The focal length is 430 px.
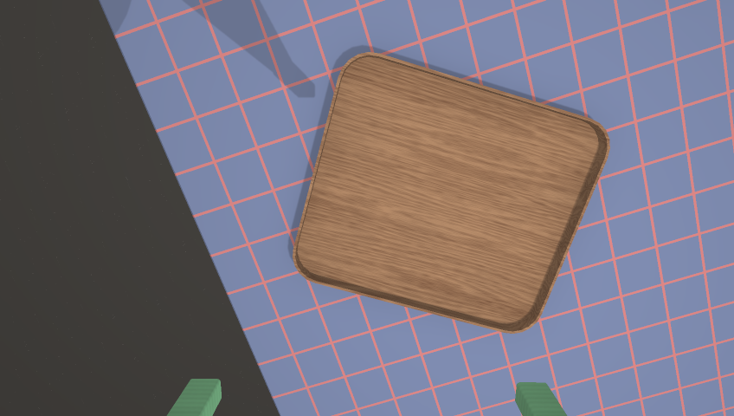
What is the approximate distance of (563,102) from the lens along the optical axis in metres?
0.39

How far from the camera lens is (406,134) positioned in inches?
15.30

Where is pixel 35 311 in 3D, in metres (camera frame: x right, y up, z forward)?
(-1.020, -0.319, 1.315)

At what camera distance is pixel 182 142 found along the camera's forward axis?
0.39 meters

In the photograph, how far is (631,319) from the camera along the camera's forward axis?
1.440 feet

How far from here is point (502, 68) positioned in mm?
379

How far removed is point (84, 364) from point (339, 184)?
4.595ft

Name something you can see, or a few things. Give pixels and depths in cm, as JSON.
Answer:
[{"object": "tray", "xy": [446, 194], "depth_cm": 40.2}]

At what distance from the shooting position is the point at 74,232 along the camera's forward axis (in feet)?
4.12

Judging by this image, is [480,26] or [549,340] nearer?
[480,26]

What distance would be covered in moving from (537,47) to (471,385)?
0.34m

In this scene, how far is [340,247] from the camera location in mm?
414

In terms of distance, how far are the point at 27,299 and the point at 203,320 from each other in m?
0.54

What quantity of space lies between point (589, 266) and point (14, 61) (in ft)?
4.72

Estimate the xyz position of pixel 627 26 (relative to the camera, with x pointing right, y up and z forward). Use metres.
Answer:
(0.226, 0.158, 0.371)

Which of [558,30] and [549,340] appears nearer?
[558,30]

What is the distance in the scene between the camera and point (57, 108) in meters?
1.17
